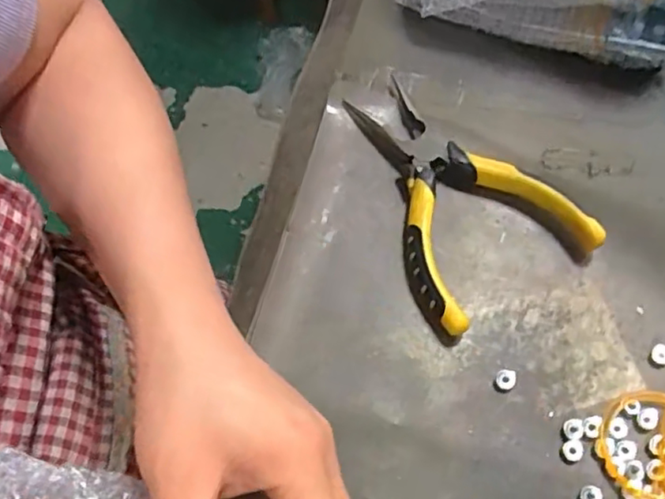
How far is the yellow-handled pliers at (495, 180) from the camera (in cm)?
32.6
